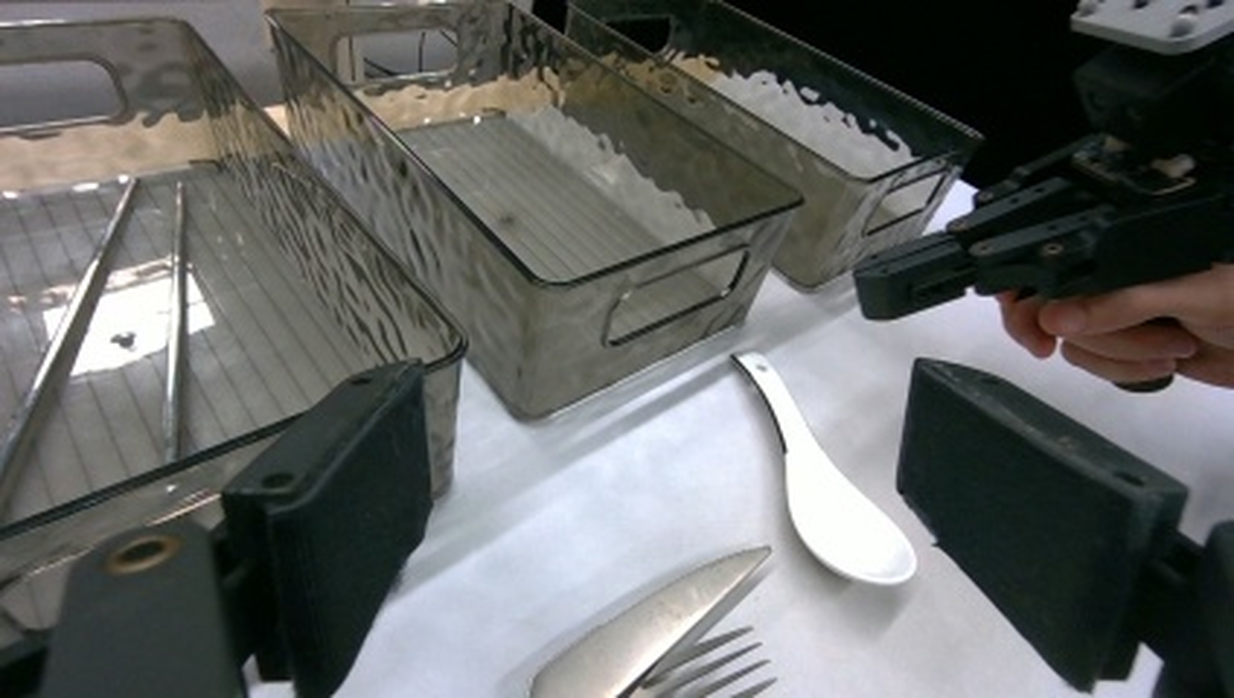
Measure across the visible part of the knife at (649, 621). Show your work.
Real span ≈ 1.8 cm
Edge pixels: (637, 604), (670, 651)
Apparent span = √((670 - 637)² + (651 - 604)²) = 57 px
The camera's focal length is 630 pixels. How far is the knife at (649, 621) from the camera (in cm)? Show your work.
Distance from the camera = focal length × real span / apparent span = 630 × 1.8 / 57 = 19.9 cm
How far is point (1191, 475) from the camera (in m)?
0.327
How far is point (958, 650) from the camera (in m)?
0.232
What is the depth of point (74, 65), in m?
0.329
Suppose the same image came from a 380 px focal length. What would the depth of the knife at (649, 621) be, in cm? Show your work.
Distance from the camera = focal length × real span / apparent span = 380 × 1.8 / 57 = 12.0 cm
